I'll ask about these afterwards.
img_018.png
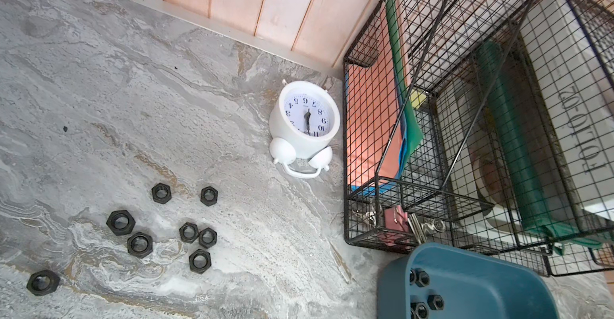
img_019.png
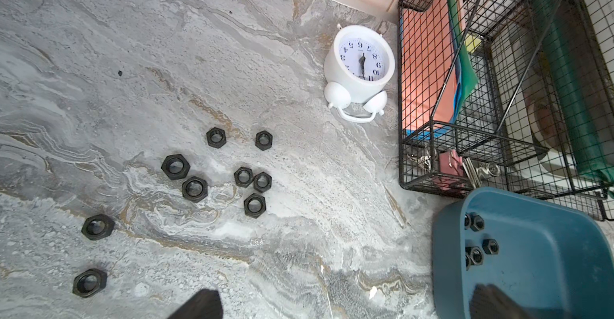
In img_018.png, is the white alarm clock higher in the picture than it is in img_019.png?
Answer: no
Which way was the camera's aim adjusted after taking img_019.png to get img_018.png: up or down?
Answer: up
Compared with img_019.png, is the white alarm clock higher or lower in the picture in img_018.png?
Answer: lower
